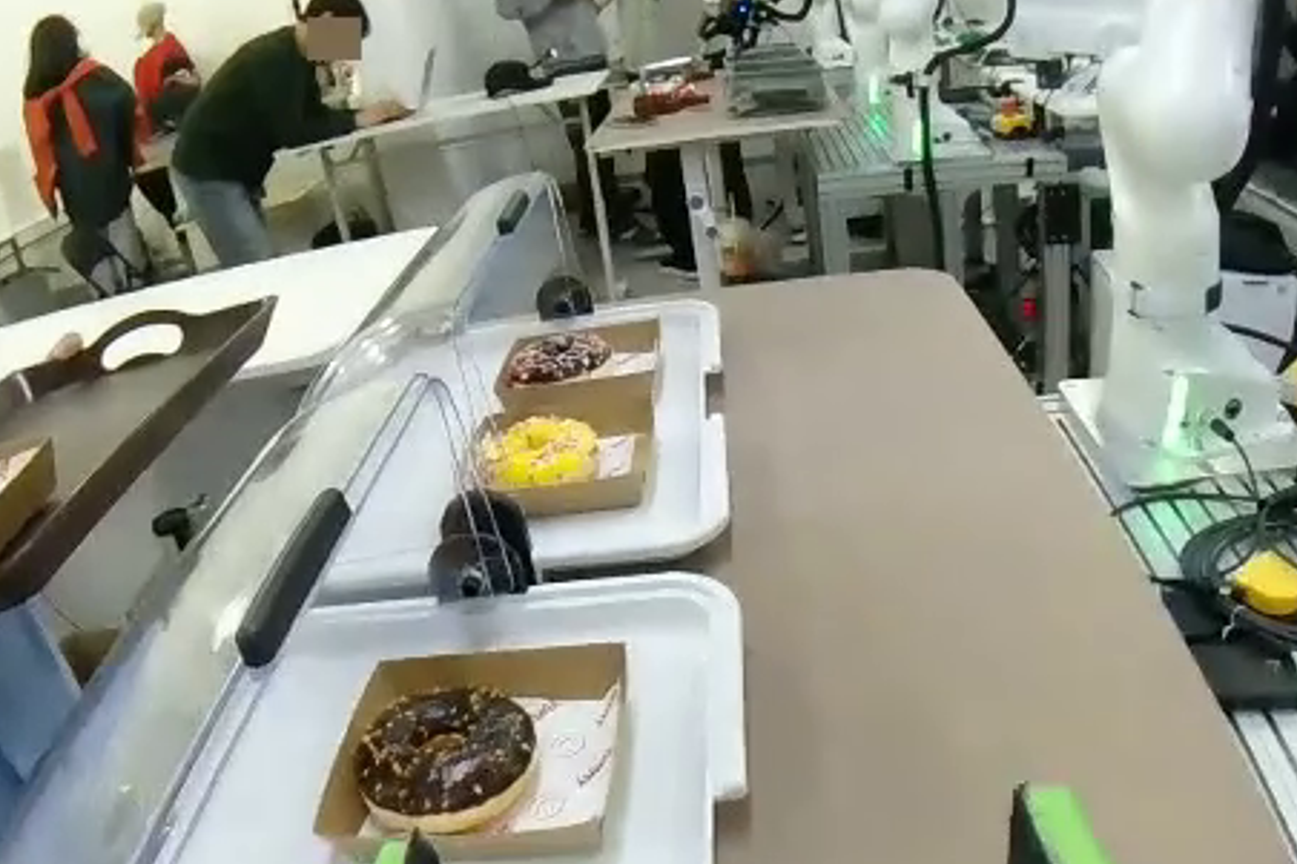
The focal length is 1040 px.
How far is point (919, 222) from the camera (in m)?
2.417
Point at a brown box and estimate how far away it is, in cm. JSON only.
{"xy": [572, 687], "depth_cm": 55.4}
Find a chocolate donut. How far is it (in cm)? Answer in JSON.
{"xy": [446, 759], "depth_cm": 49.3}
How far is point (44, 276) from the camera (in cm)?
468.0
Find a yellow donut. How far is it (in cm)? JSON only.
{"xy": [540, 452], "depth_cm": 75.6}
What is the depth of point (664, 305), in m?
1.026
